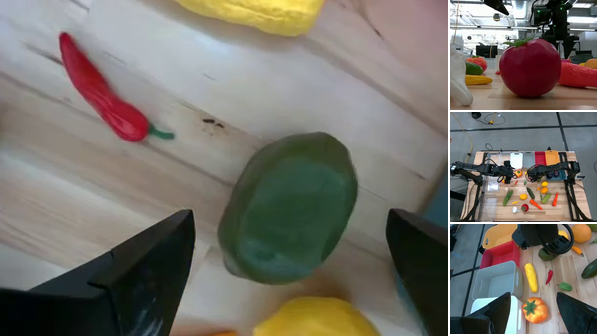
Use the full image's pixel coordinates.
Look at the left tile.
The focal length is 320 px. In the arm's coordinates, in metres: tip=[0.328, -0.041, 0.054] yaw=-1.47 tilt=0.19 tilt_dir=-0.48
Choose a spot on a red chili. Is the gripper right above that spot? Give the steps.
Red chili: at (101, 91)
Where the gripper would land: (282, 205)
Offset right in the image ≈ -0.076 m
Offset up in the image ≈ 0.045 m
Image right, in the arm's axes = (cos(yaw), sin(yaw)) = (cos(-1.47), sin(-1.47)) = (0.101, -0.995)
Image up, in the arm's axes = (-sin(yaw), cos(yaw)) = (0.995, 0.101)
Move = offset right × image right + offset up × image up = -0.076 × (0.101, -0.995) + 0.045 × (0.995, 0.101) = (0.037, 0.080) m
Target = tip + move = (0.328, -0.041) + (0.037, 0.080) = (0.365, 0.039) m
Length of the move = √(0.037² + 0.080²) = 0.088 m
Lined up (within 0.02 m)? 0.088 ≥ 0.02, so no
